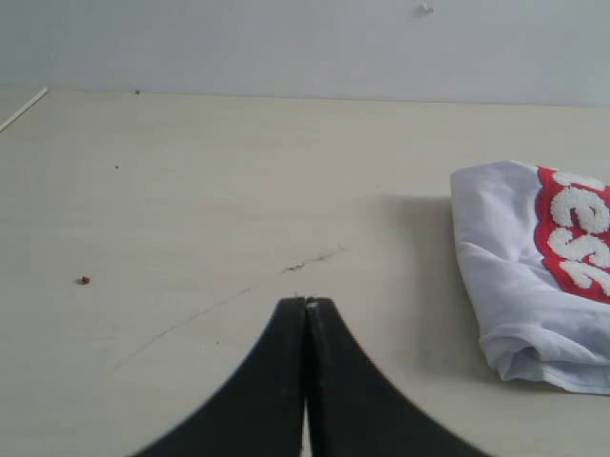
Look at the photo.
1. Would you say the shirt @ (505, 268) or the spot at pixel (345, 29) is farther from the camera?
In terms of distance to the camera, between the shirt @ (505, 268) and the spot at pixel (345, 29) the larger belongs to the spot at pixel (345, 29).
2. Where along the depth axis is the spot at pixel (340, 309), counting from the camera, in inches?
The camera is separated from the spot at pixel (340, 309) by 13.7 inches.
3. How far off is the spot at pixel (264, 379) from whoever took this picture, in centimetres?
From the viewpoint of this photo, the spot at pixel (264, 379) is 7.9 centimetres away.
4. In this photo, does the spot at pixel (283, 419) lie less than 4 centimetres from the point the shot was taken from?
no
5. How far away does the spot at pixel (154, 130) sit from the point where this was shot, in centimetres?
Relative to the camera, the spot at pixel (154, 130) sits at a depth of 57.8 centimetres.
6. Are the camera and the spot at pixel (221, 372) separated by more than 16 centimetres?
yes
